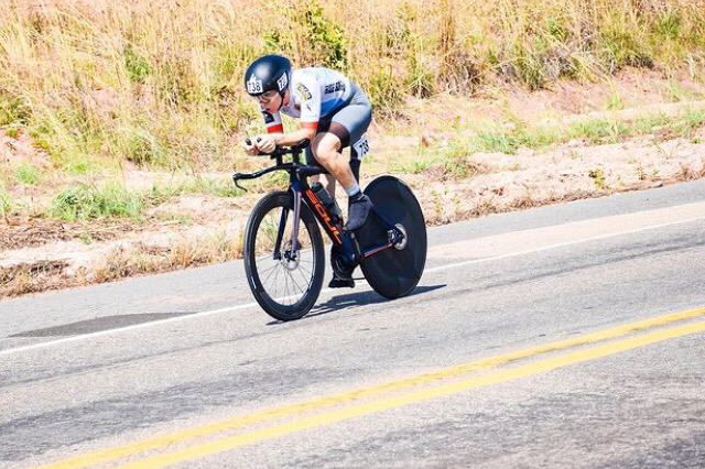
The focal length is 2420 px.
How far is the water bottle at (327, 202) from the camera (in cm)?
1614.1
